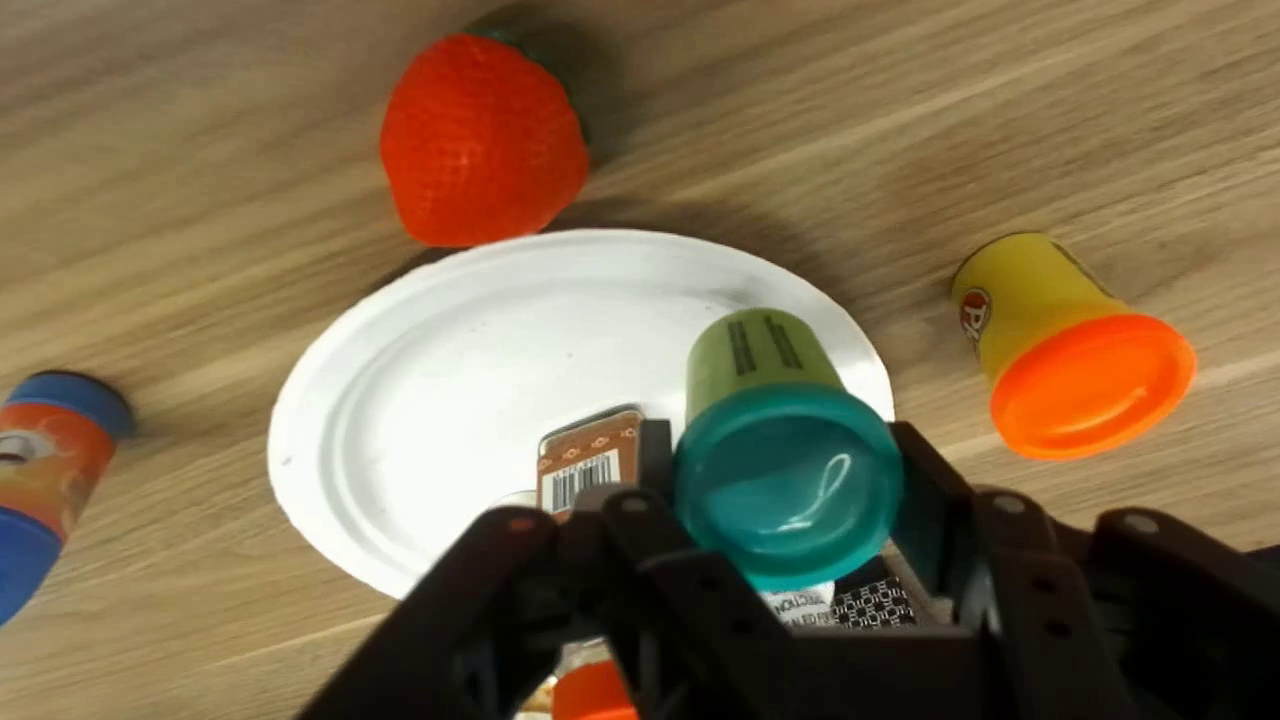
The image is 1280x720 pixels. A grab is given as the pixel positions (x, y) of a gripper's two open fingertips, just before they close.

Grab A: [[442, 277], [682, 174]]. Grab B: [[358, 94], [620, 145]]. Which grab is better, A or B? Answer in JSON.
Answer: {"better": "B", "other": "slips"}

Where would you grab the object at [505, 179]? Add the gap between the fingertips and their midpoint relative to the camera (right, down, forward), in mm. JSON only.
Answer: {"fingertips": [[344, 81], [632, 146]], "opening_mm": 68, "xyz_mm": [-35, -59, 174]}

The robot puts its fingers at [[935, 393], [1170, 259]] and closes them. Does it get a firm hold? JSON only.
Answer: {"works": true}

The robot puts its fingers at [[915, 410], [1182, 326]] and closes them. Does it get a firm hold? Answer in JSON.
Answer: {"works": true}

